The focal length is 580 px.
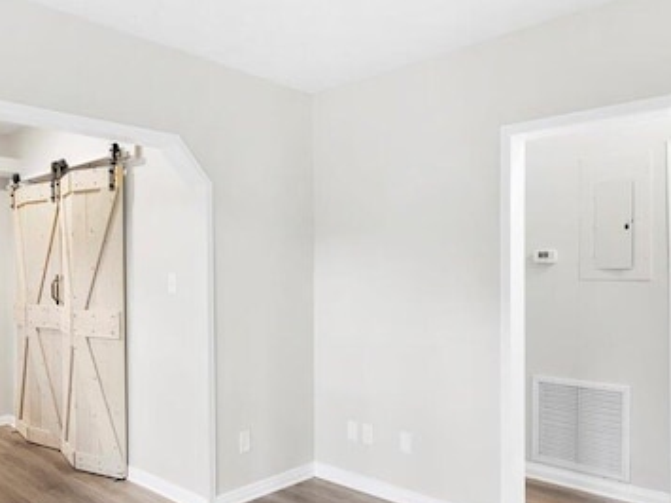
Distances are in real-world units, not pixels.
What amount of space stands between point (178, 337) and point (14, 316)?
248 centimetres

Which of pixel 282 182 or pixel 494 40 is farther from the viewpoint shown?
pixel 282 182

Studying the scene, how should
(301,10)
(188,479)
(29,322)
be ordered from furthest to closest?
(29,322) → (188,479) → (301,10)

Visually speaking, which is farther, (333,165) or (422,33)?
(333,165)

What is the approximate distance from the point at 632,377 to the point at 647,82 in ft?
6.00

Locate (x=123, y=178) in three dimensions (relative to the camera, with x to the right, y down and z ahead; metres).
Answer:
(-1.49, -0.51, 3.94)

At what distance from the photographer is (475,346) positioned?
3334 millimetres

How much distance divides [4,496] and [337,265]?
8.58ft

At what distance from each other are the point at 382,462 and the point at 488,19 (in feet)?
8.60

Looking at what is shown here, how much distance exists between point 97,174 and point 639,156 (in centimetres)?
358

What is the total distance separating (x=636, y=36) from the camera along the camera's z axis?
9.44 feet

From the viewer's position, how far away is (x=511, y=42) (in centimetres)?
325

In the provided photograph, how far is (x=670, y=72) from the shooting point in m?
2.79

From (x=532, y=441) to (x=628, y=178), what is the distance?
1822 millimetres

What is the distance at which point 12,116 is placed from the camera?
2.48 meters

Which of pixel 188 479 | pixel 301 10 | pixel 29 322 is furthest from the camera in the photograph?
pixel 29 322

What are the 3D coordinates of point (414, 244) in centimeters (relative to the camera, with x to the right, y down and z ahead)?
(46, -4, 360)

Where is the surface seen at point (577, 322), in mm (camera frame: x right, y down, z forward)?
(1545, 465, 3976)

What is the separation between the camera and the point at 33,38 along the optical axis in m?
2.57

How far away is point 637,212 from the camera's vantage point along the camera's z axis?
3781 millimetres

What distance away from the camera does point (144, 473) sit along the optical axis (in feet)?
12.3

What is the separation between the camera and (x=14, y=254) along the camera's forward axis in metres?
5.08

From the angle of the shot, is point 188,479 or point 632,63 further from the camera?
point 188,479
